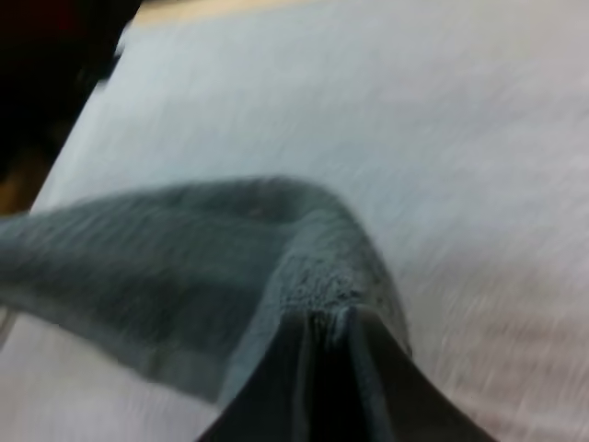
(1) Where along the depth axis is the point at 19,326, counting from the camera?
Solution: Approx. 63.6 cm
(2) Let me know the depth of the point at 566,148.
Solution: Approx. 44.2 cm
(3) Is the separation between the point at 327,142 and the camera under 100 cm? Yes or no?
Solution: Yes
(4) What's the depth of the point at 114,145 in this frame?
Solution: Approx. 71.8 cm
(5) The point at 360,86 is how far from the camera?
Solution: Approx. 57.2 cm
